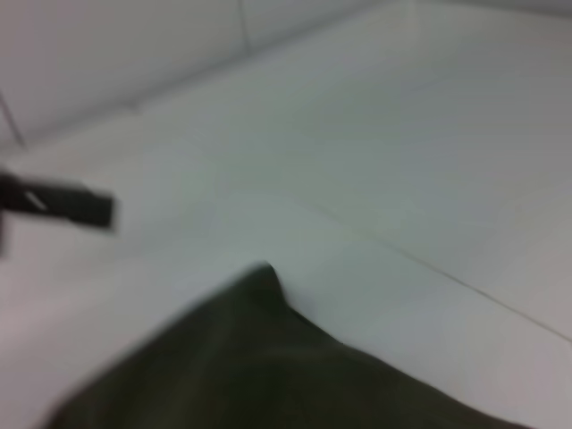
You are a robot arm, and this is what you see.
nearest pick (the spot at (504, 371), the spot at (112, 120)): the spot at (504, 371)
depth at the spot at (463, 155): 0.577 m
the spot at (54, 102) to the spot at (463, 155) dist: 0.566 m
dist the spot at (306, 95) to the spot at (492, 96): 0.256 m
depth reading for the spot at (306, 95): 0.793 m
